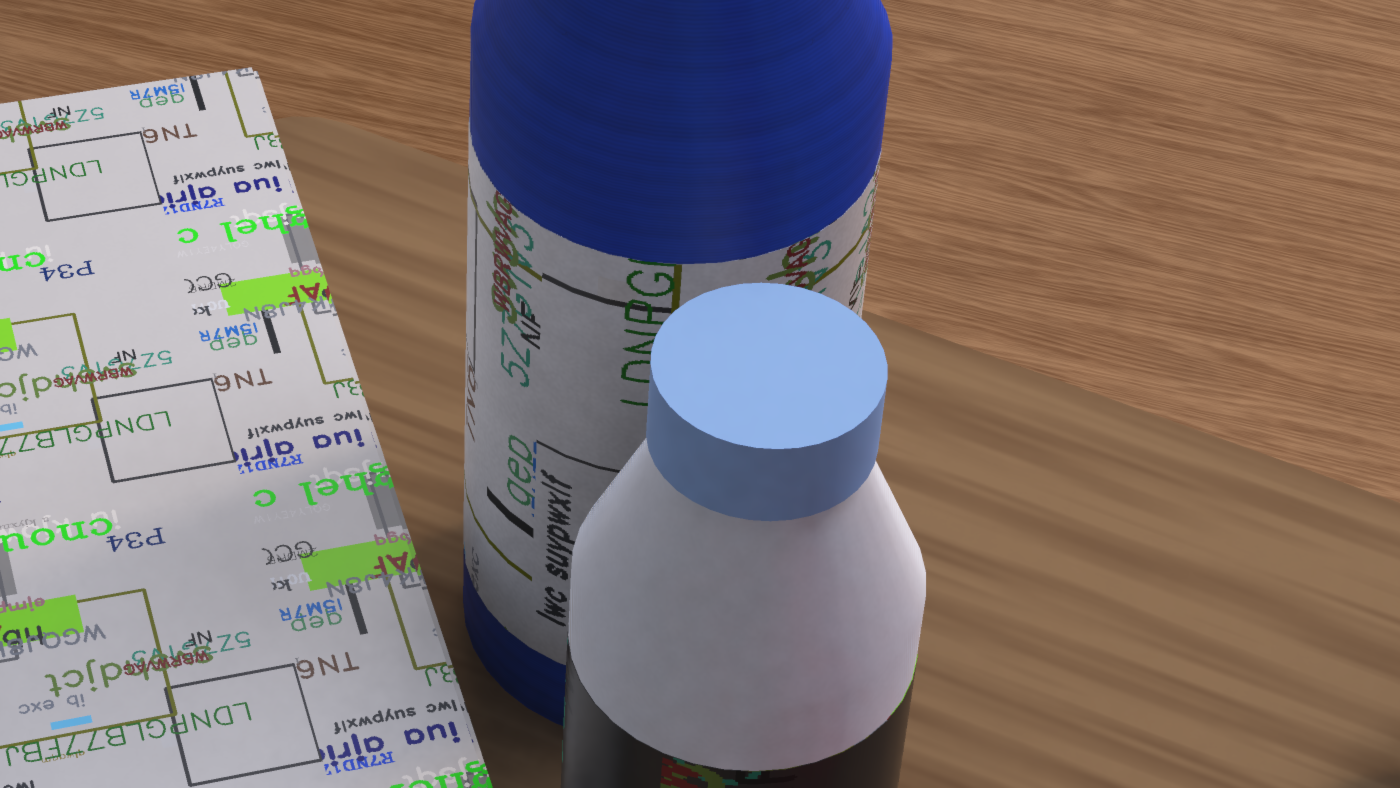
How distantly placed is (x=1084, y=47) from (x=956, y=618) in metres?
1.633

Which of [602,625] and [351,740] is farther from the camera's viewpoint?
[351,740]

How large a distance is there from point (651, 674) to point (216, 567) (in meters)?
0.115

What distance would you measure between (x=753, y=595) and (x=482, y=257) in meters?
0.088

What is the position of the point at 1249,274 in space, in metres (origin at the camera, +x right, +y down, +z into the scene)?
(0.317, -0.069, 2.054)

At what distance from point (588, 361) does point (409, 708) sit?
0.208 feet

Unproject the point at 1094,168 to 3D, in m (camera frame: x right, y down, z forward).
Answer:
(0.234, -0.134, 2.113)

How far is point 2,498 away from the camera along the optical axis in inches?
22.10

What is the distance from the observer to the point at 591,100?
483 millimetres

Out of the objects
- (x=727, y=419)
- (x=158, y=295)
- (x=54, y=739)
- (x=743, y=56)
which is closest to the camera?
(x=727, y=419)

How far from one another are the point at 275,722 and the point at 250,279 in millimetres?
97

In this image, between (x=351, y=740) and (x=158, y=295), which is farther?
(x=158, y=295)

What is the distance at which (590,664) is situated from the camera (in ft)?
1.549

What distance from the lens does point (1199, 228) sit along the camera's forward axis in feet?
6.825

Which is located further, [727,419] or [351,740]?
[351,740]

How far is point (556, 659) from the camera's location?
560 millimetres

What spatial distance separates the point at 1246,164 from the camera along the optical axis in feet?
6.967

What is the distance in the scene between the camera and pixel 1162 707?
580mm

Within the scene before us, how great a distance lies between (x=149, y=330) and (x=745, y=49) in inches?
5.97

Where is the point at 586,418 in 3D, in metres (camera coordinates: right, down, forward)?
(-0.017, 0.004, 0.520)

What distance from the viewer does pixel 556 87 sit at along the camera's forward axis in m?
0.485

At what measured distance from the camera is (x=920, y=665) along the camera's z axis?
1.916 ft

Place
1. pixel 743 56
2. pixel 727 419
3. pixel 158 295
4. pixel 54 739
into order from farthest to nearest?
pixel 158 295
pixel 54 739
pixel 743 56
pixel 727 419
